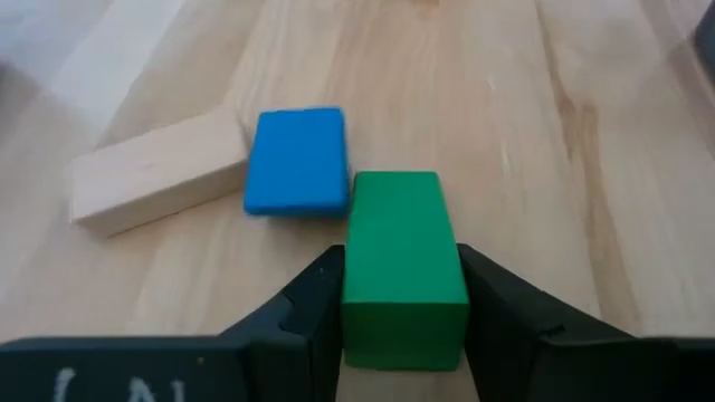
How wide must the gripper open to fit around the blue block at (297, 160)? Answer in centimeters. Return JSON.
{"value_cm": 3.1}
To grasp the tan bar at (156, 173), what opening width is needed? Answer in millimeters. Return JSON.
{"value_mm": 31}
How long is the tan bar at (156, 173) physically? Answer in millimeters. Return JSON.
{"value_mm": 60}
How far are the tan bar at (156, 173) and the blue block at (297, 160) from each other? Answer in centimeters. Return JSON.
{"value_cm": 5.1}
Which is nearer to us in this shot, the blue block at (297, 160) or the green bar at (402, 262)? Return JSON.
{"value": "green bar"}
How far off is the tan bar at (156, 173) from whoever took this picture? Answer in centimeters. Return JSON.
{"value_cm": 12.2}
